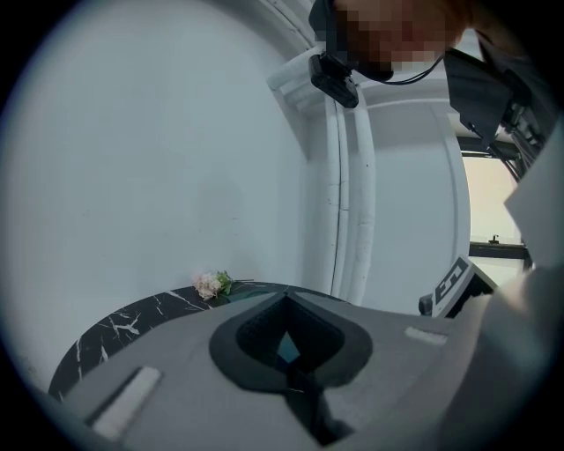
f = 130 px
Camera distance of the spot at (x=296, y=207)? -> 0.942 m.
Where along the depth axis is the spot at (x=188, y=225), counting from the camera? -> 0.429 m.
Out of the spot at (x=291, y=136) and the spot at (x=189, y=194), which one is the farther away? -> The spot at (x=291, y=136).
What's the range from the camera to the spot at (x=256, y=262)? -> 0.688 m.
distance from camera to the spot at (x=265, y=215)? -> 0.724 m.
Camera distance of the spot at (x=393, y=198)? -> 0.652 m.
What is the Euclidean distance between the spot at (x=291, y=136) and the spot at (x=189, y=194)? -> 0.790 m.
